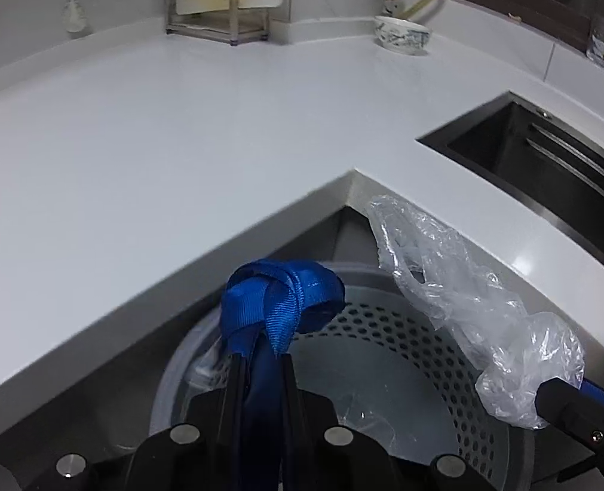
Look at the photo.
point 177,343 camera distance (mm):
240
point 247,184 camera distance (mm):
249
point 499,331 camera distance (mm):
144
point 154,214 camera distance (mm):
217
point 180,190 camera distance (mm):
237
point 71,34 camera distance (mm):
488
